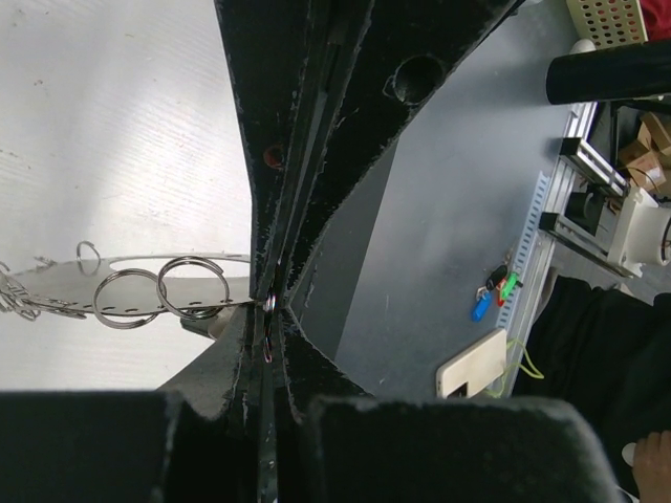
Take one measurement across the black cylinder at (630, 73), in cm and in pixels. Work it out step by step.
Real size ≈ 6.9 cm
Opposite edges: (626, 46), (634, 98)
Size in the image = √((634 - 626)² + (98 - 46)²) = 53 px
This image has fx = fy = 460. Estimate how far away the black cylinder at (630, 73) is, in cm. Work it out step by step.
Depth = focal length · real size / size in the image = 460 · 6.9 / 53 = 59.9 cm
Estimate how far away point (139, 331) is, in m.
0.374
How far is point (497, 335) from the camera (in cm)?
70.4
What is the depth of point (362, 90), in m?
0.083
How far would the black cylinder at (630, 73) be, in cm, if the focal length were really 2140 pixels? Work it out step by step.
Depth = focal length · real size / size in the image = 2140 · 6.9 / 53 = 278.6 cm
